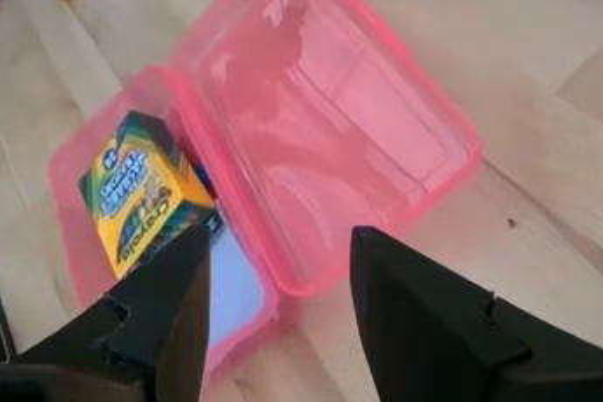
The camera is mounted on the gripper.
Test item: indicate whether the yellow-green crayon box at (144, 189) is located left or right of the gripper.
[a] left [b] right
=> [a]
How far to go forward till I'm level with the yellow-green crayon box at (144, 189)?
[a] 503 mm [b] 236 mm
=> [b]
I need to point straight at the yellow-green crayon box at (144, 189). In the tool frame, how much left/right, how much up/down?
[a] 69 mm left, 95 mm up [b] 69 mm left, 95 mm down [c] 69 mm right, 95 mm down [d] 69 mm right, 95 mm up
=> [b]
